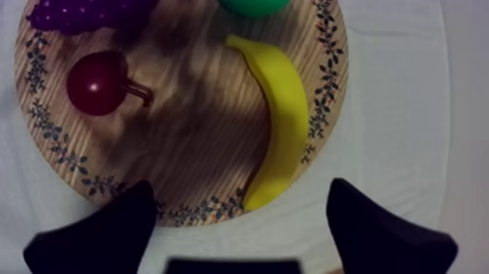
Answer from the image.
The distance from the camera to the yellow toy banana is 8.5 in.
